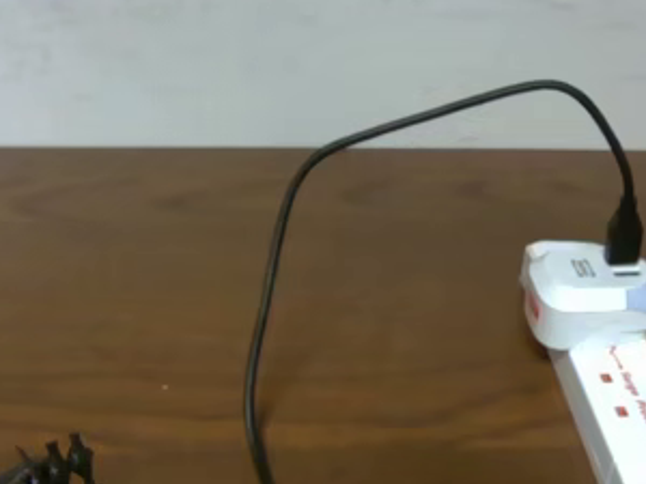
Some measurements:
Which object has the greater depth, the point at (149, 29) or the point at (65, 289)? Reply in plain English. It's the point at (149, 29).
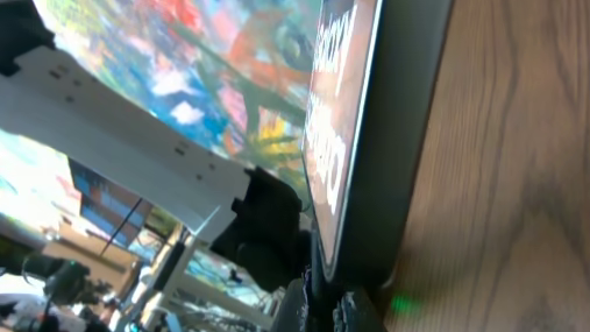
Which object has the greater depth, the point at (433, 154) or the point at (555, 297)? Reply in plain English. It's the point at (433, 154).
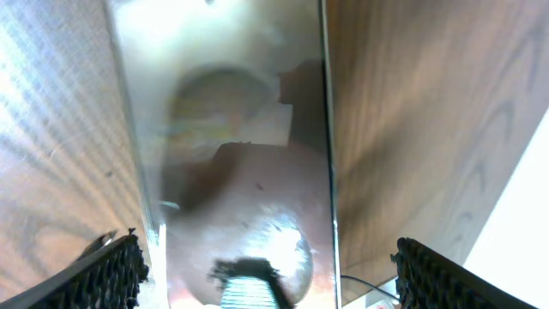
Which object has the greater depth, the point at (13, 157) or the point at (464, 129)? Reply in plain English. It's the point at (464, 129).
